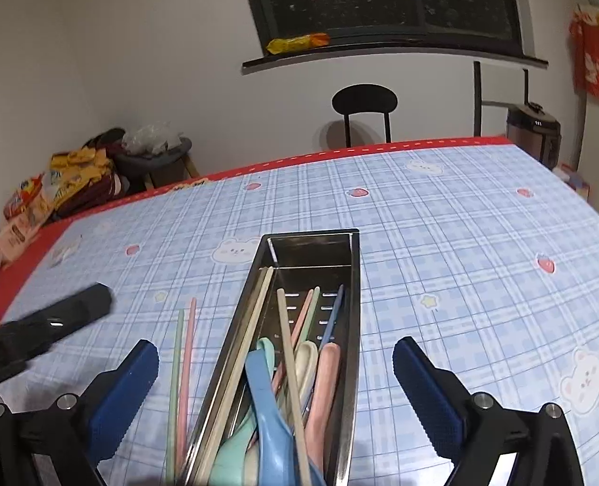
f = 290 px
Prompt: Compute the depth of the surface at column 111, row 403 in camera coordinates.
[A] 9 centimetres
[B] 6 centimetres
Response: B

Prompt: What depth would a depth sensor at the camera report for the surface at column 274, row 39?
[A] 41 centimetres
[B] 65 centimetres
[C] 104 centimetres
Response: C

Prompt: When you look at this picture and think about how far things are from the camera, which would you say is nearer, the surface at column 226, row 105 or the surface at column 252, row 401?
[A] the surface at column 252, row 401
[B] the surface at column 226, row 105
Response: A

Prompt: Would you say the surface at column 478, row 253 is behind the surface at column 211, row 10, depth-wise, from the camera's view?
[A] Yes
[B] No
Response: B

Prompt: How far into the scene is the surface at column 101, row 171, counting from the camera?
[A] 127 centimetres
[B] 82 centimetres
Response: B

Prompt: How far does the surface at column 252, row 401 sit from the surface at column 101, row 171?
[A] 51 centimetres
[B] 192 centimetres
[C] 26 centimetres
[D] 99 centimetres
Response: D

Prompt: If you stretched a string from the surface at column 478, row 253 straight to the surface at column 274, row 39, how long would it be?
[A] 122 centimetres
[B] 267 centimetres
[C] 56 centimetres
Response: A

